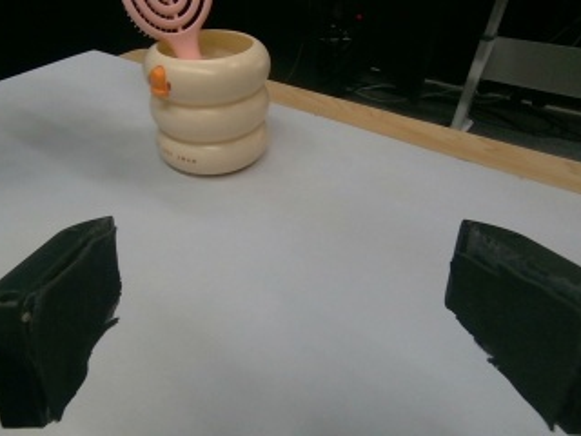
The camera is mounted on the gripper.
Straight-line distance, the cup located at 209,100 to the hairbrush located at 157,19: 7.0 cm.
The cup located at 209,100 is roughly 9.5 cm across.
